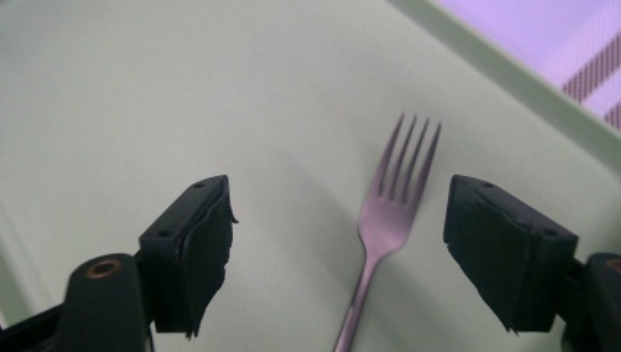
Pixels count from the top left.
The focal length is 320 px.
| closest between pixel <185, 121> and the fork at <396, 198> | The fork at <396, 198>. |
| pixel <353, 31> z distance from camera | 0.18 m. |
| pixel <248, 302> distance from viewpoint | 0.15 m. |
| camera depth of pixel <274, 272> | 0.15 m. |
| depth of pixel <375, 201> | 0.16 m. |
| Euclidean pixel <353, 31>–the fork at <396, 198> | 0.10 m. |
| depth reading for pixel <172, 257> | 0.06 m. |
